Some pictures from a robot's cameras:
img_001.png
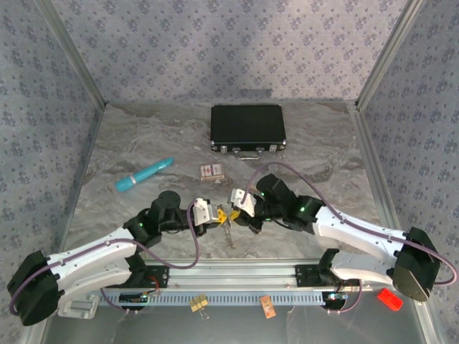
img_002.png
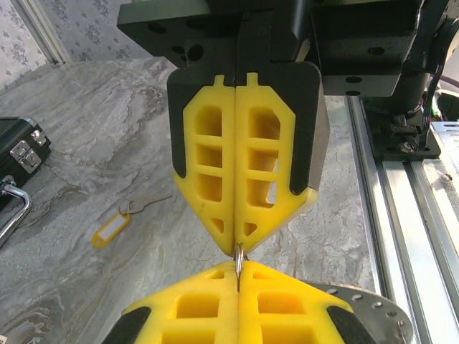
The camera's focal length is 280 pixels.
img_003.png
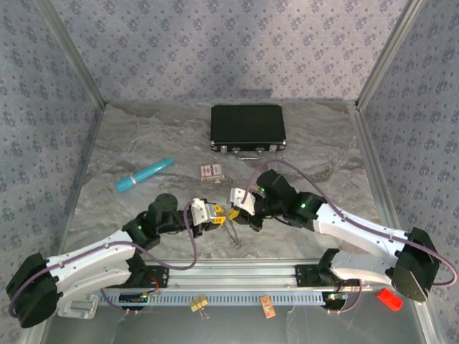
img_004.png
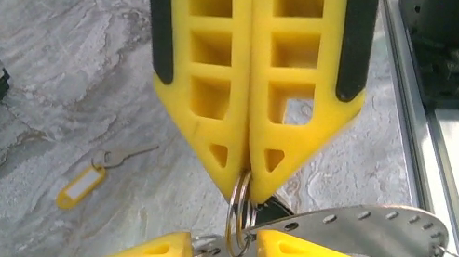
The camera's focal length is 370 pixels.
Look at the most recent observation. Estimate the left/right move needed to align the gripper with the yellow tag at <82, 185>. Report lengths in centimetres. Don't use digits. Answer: Left by twelve centimetres.
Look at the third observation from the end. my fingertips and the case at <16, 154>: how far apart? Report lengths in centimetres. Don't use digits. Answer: Thirty-nine centimetres.
